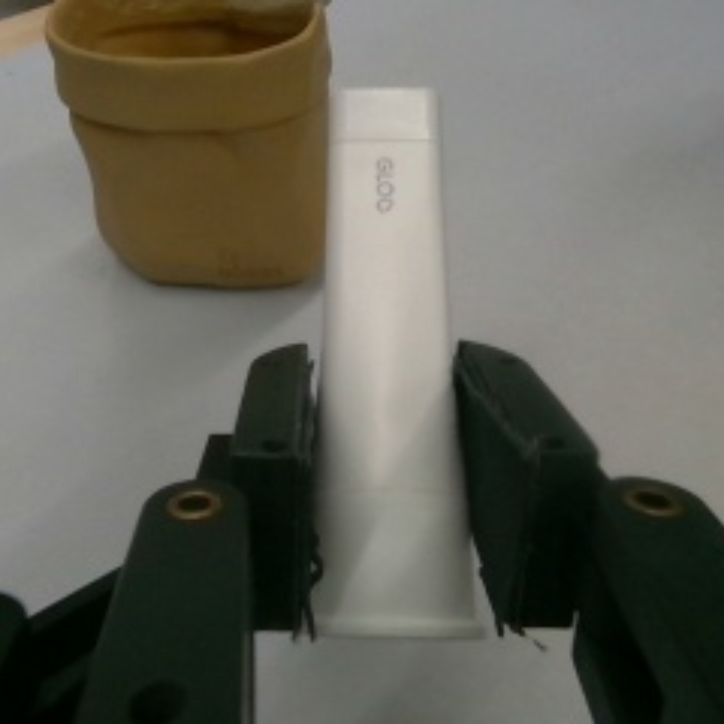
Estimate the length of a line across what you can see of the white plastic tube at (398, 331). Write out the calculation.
True size ≈ 8.0 cm
Opposite edges: (398, 92), (398, 635)
Size in pixels = 635 - 92 = 543 px
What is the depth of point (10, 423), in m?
0.182
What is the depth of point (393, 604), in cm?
8.3
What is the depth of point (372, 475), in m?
0.081
